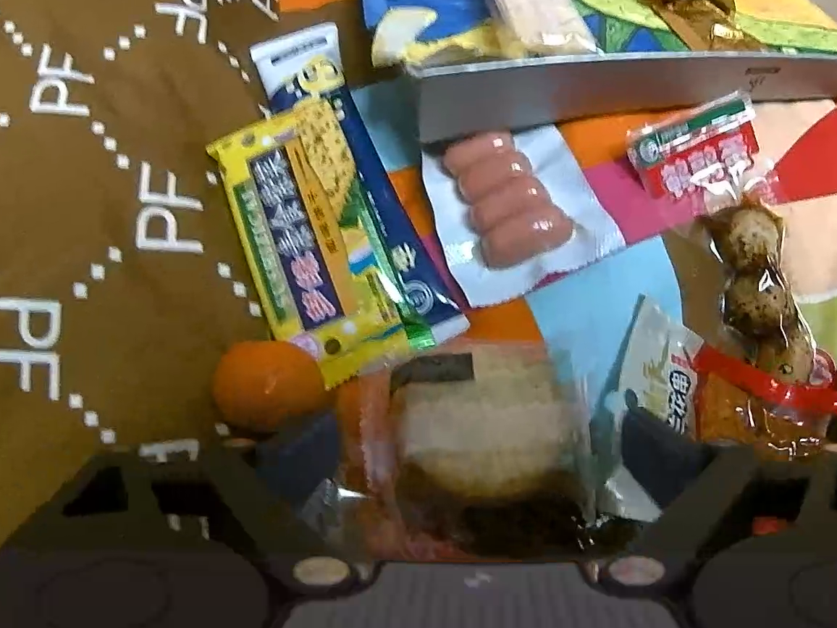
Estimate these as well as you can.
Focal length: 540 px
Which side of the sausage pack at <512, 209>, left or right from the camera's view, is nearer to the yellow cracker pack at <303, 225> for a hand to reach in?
left
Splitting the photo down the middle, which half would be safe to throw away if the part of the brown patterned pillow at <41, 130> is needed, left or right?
right
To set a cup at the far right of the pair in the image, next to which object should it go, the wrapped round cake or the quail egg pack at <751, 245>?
the quail egg pack
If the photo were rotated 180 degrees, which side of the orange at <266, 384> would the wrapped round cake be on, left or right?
left
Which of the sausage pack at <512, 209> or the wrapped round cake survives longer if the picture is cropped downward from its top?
the wrapped round cake
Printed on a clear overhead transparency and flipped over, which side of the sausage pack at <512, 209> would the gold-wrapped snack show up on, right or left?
left
